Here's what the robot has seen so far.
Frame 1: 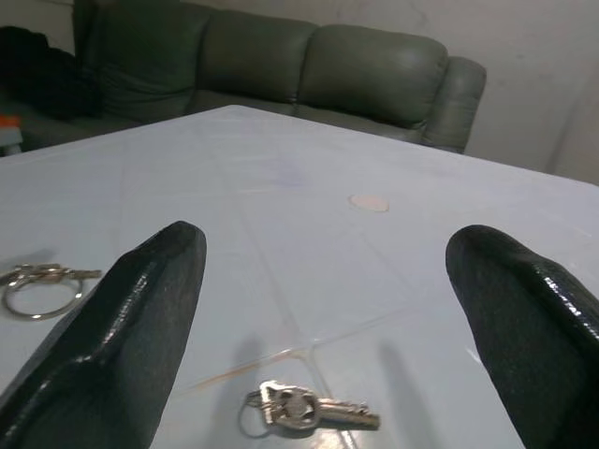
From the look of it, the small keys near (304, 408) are 188 mm from the camera.
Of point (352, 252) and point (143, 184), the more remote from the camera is point (143, 184).
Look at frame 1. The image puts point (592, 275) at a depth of 378 mm.
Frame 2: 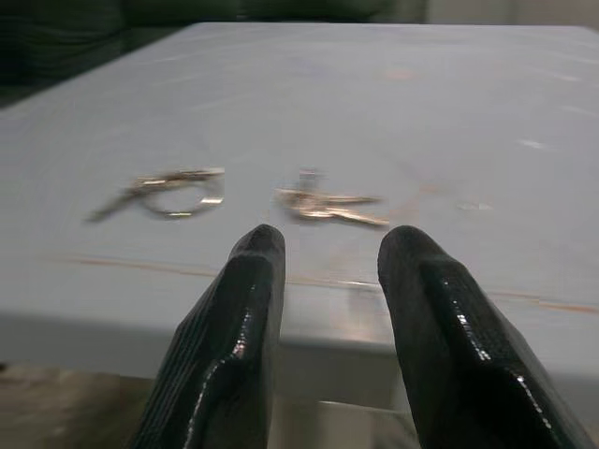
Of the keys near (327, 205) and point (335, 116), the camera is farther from point (335, 116).
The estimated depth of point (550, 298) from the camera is 150 mm.
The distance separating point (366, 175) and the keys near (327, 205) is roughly 45 mm.
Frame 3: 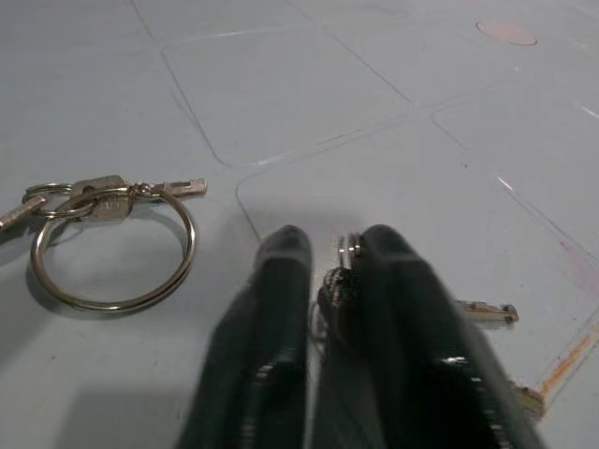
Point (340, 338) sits 96 mm from the camera.
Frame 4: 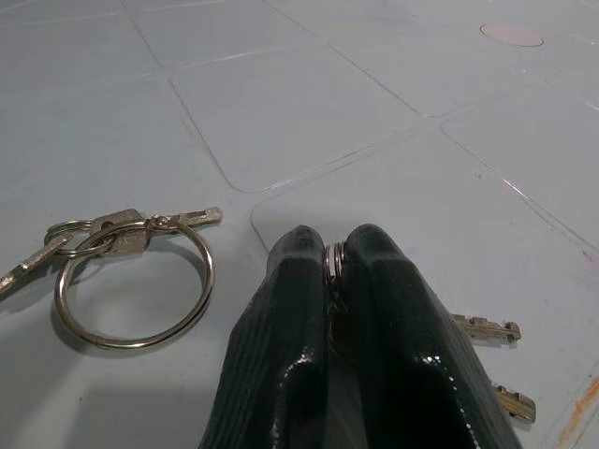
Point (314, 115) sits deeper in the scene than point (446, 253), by 57 mm.
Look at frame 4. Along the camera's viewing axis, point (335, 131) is 169 mm out.
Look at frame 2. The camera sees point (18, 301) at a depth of 150 mm.
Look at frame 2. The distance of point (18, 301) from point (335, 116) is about 262 mm.
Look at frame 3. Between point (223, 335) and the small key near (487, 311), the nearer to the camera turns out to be point (223, 335).
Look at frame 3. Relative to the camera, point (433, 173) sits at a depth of 149 mm.
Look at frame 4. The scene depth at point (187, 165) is 143 mm.
